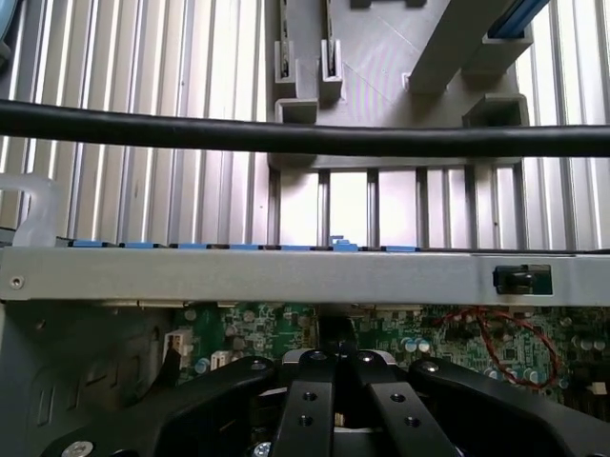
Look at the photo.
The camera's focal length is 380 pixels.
Operator: Please tell me the depth of point x=350, y=21 as seen from the camera. Use centimetres.
Robot: 31.5 centimetres.
Operator: Please tell me the depth of point x=87, y=178 as seen from the camera. Use centimetres.
Robot: 30.1 centimetres.
Operator: Please tell me the depth of point x=349, y=42 as seen from the camera. Use centimetres.
Robot: 31.2 centimetres.
